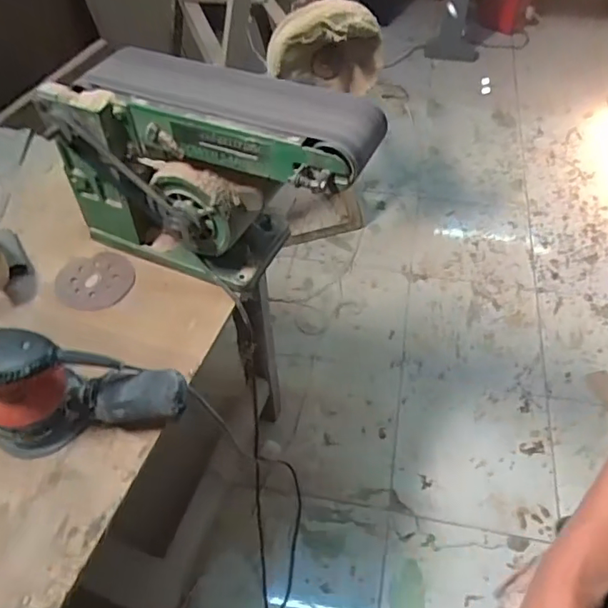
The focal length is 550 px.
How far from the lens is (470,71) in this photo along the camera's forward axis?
2.559 meters

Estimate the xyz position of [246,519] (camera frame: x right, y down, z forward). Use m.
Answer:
(-0.132, 0.497, 1.251)

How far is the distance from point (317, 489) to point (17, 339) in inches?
35.40

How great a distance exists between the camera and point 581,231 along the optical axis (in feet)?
6.294

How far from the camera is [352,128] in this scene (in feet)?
2.037

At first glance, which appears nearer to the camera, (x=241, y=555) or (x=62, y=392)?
(x=62, y=392)

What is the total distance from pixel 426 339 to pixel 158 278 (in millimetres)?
981

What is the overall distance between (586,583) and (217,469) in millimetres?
878

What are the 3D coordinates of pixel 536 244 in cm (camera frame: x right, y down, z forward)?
(78.9, -20.1, 186.5)

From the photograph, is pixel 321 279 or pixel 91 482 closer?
pixel 91 482

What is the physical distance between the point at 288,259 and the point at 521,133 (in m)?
1.220

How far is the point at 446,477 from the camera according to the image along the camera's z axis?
134.3 centimetres

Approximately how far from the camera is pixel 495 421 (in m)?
1.450

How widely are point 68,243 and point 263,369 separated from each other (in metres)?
0.523

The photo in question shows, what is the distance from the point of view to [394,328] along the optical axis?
5.355 ft

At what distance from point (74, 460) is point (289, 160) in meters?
0.438

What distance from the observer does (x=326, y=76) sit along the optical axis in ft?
3.907

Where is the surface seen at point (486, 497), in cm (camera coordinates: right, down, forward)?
(44.2, 46.8, 131.7)

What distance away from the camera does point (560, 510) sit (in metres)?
1.307

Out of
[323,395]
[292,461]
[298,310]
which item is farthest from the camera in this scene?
[298,310]

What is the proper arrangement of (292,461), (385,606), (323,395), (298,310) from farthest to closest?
1. (298,310)
2. (323,395)
3. (292,461)
4. (385,606)

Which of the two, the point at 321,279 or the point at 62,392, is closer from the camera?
the point at 62,392

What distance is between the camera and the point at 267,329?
1.185 meters
